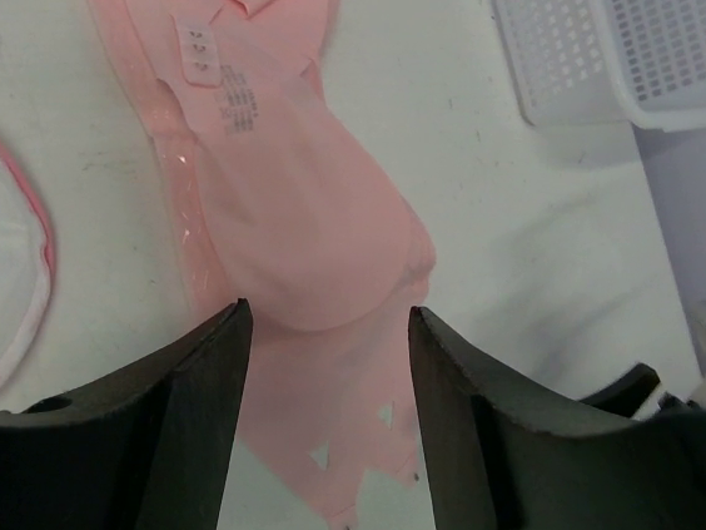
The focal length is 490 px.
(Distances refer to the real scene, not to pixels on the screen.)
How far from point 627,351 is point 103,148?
493 millimetres

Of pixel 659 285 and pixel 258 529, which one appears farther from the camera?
pixel 659 285

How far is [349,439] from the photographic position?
30.6cm

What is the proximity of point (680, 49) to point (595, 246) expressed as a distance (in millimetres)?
232

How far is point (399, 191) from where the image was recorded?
1.162 feet

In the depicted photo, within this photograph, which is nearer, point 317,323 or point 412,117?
point 317,323

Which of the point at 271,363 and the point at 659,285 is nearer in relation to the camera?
the point at 271,363

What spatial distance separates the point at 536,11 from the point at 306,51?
8.63 inches

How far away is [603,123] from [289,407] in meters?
0.457

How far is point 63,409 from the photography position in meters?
0.071

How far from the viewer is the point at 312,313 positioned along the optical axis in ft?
0.951

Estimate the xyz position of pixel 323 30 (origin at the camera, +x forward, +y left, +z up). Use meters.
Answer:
(0.306, 0.019, 0.148)

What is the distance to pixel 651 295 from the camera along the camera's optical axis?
1.745 feet

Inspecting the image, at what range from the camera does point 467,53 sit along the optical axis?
417mm

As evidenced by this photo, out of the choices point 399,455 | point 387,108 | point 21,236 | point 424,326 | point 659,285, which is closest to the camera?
point 424,326

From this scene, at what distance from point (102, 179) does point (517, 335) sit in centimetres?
32.3

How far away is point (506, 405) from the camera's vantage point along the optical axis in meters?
0.076

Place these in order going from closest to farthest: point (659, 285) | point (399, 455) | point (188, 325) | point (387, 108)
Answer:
point (188, 325), point (399, 455), point (387, 108), point (659, 285)

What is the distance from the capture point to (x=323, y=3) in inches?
12.03

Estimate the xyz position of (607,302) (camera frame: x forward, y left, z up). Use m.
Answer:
(0.483, -0.251, -0.037)

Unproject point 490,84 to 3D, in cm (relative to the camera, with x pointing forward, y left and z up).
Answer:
(42.8, -12.1, 15.8)

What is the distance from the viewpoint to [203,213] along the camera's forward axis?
264 millimetres

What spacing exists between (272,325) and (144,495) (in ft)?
0.680
